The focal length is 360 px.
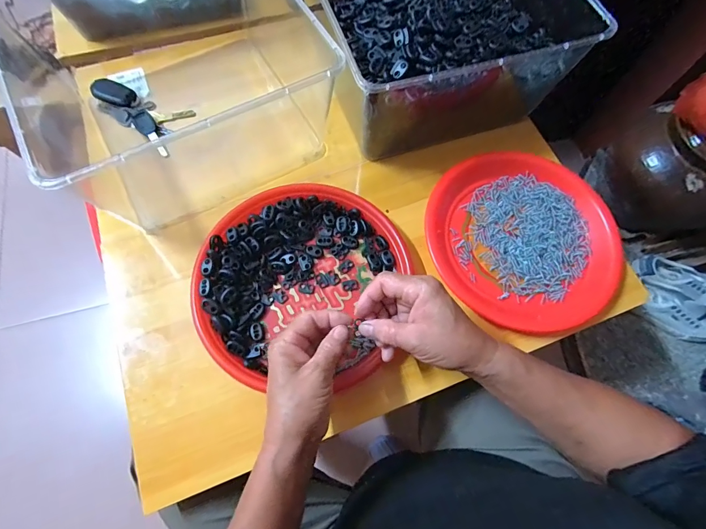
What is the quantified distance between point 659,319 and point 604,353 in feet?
0.470

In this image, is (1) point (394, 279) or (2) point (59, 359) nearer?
(1) point (394, 279)

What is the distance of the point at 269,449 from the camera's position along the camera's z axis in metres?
0.275

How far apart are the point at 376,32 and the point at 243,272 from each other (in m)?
0.320

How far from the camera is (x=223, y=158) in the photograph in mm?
476

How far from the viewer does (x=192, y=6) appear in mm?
545

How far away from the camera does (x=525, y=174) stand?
1.567 ft

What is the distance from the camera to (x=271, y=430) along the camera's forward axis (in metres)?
0.280

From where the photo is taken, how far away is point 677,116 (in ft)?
2.375

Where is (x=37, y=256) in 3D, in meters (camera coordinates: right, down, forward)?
(-0.888, -0.023, 1.018)

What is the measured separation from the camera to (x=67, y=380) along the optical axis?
1009mm

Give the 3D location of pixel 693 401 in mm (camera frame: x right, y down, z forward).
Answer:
(752, 304, 800)

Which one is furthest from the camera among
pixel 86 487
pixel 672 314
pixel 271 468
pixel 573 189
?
pixel 86 487

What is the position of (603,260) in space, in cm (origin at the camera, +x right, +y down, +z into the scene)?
(30.0, -0.4, 43.4)

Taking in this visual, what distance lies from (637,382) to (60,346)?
148.4cm

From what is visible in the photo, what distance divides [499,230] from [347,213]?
0.619 feet

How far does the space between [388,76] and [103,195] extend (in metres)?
0.359

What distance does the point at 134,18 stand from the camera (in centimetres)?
53.2

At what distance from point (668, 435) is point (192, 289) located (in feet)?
1.484

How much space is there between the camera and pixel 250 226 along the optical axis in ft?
1.383

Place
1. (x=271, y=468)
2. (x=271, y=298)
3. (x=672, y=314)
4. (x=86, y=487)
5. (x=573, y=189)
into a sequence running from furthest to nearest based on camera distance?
(x=86, y=487)
(x=672, y=314)
(x=573, y=189)
(x=271, y=298)
(x=271, y=468)

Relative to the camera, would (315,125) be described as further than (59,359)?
No

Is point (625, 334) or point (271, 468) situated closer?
point (271, 468)
